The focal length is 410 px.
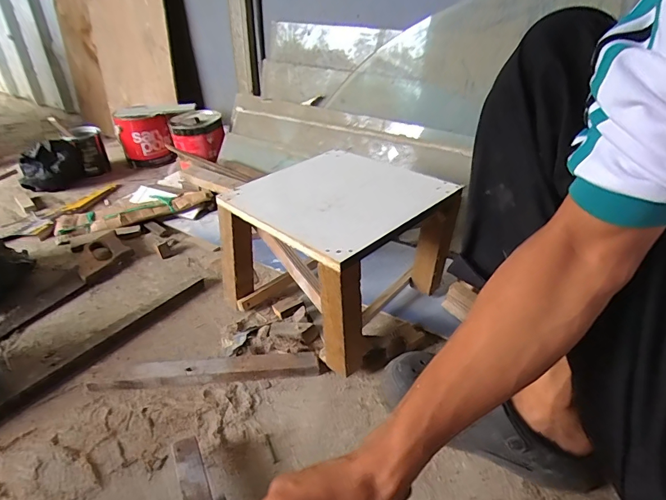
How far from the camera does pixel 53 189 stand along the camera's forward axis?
1.090 m

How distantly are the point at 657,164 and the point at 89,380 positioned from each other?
707mm

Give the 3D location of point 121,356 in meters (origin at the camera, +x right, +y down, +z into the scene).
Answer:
(-0.343, 0.172, 0.664)

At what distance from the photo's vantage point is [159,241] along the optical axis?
3.050ft

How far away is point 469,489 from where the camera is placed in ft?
1.644

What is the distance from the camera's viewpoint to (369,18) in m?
1.040

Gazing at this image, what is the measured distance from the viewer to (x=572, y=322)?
12.47 inches

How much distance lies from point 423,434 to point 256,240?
669 millimetres

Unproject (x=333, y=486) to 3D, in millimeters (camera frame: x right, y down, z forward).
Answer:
(0, 168, 291)

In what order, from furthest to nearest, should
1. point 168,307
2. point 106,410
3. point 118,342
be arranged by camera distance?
point 168,307
point 118,342
point 106,410

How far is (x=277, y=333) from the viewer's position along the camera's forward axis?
2.216 feet

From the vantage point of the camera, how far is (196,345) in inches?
26.52

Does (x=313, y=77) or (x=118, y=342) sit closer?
(x=118, y=342)

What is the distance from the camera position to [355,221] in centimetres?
59.4

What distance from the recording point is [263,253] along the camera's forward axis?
2.891ft

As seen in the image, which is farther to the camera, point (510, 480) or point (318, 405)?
point (318, 405)

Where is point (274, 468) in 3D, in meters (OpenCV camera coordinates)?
(-0.074, 0.276, 0.519)

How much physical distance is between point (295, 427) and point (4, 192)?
104.3cm

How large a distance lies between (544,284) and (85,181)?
118.5 cm

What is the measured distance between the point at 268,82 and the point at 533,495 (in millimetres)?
1123

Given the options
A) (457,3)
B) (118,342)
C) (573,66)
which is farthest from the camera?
(457,3)

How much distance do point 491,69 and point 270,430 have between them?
2.648ft

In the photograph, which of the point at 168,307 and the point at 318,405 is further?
the point at 168,307
